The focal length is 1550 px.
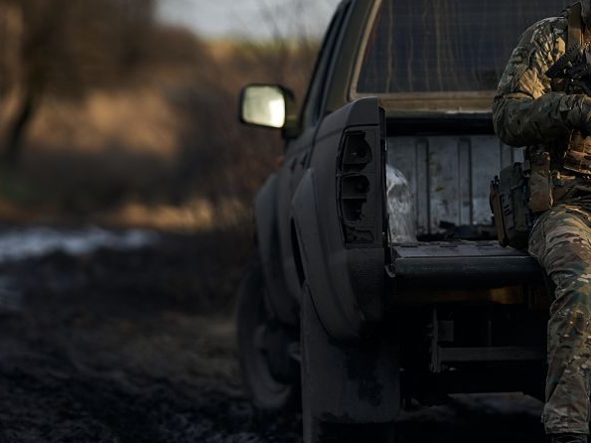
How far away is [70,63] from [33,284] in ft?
88.4

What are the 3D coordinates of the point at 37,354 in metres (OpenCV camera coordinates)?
(-1.40, 0.72, 8.56)

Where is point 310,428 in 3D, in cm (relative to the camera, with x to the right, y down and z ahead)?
(5, 65, 493)

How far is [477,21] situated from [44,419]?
2.36 metres

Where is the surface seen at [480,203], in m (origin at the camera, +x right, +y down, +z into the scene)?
(0.66, -0.07, 5.56)

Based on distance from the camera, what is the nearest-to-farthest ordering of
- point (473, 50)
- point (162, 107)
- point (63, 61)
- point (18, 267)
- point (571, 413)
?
point (571, 413), point (473, 50), point (18, 267), point (162, 107), point (63, 61)

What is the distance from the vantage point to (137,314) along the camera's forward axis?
11255mm

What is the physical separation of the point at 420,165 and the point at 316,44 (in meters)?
6.75

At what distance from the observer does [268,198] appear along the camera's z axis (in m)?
6.53

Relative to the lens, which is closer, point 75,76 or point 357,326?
point 357,326

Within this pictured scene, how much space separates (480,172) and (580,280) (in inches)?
48.8

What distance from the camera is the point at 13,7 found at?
126ft

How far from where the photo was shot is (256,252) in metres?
7.04

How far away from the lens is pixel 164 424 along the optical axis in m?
6.68

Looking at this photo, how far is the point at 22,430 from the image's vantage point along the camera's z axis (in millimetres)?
5984

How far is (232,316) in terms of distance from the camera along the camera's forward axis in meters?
11.2

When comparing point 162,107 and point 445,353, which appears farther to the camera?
point 162,107

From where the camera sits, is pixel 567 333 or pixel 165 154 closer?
pixel 567 333

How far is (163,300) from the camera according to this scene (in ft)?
39.6

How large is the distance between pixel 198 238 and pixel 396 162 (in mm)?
7237

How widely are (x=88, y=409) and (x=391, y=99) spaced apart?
211cm

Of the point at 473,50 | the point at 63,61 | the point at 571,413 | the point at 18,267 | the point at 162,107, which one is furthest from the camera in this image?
the point at 63,61

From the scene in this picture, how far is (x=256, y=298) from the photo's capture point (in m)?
7.11
